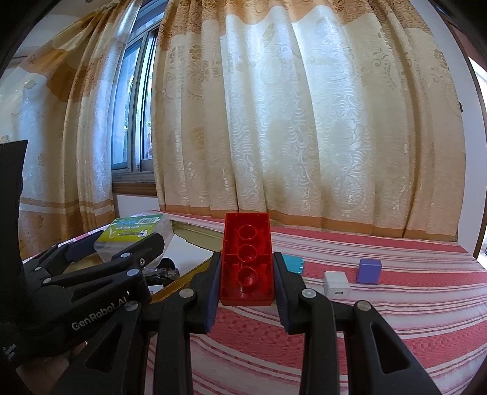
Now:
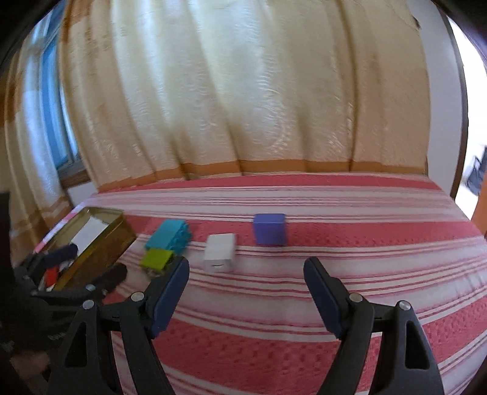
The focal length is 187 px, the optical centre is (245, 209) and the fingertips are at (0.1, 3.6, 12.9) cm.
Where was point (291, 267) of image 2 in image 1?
[385, 297]
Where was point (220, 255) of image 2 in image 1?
[341, 285]
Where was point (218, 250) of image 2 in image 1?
[338, 281]
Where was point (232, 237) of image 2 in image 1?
[344, 273]
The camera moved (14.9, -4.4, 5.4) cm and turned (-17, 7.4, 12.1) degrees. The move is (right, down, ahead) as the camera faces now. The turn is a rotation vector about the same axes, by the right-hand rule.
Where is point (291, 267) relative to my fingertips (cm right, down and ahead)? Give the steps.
Same point in image 1: (385, 297)
Lens distortion: too large to triangulate
Depth: about 20.3 cm
Right of the camera: about 5.3 cm
Down from the camera: about 6.7 cm
Offset = (right, down, depth) - fingertips = (5.3, 6.7, 20.3) - (0.1, 3.6, 12.9) = (5.2, 3.1, 7.4) cm
Between the fingers? no
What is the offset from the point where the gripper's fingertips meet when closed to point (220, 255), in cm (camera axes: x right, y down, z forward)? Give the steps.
Same point in image 1: (341, 285)
Lens distortion: too large to triangulate
Depth: about 21.0 cm
Right of the camera: about -2.9 cm
Down from the camera: about 5.4 cm
Offset = (right, down, depth) - fingertips = (-2.9, 5.4, 21.0) - (0.1, 3.6, 12.9) = (-3.0, 1.8, 8.1) cm
Between the fingers? no
